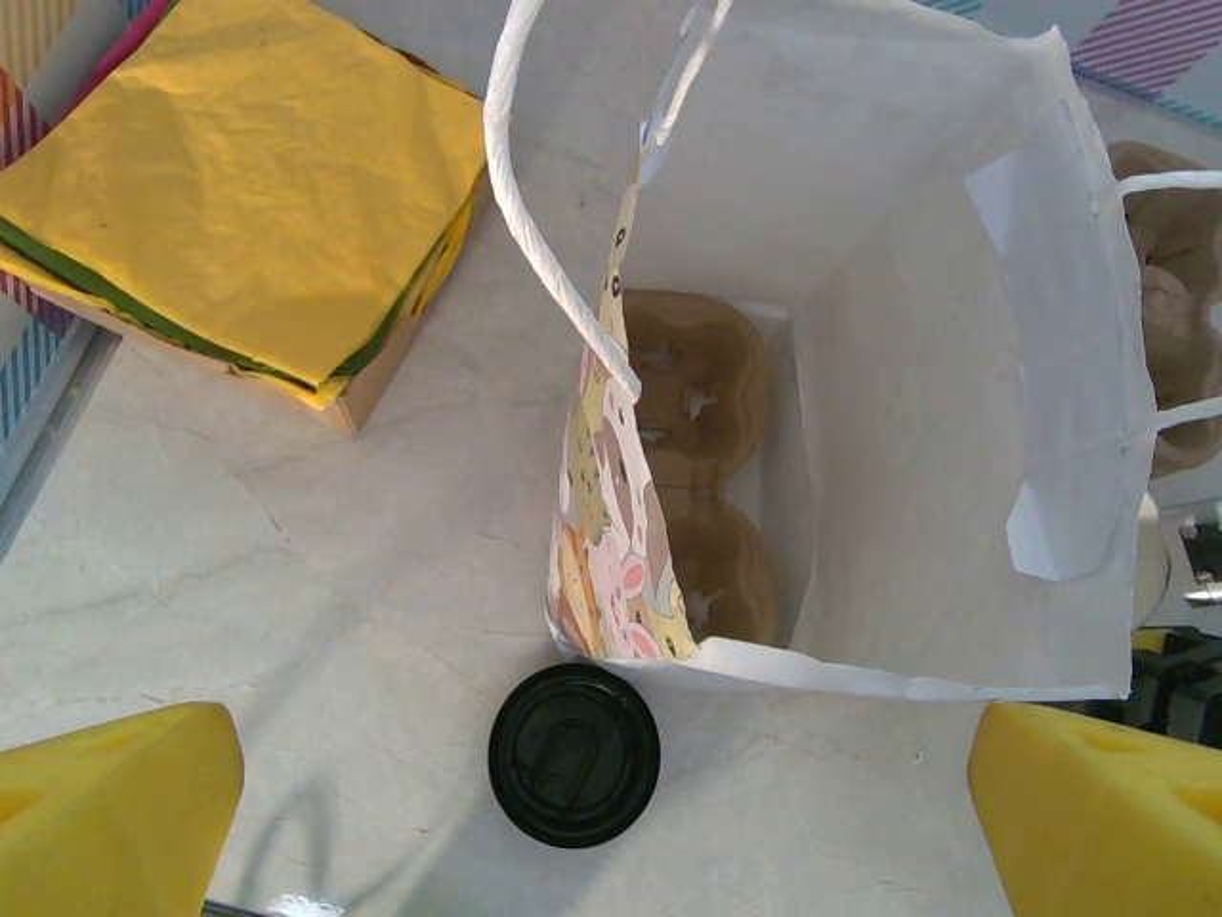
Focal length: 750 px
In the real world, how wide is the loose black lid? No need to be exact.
9 cm
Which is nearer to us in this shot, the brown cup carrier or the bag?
the bag
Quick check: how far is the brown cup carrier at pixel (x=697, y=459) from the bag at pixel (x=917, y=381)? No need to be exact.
14 cm
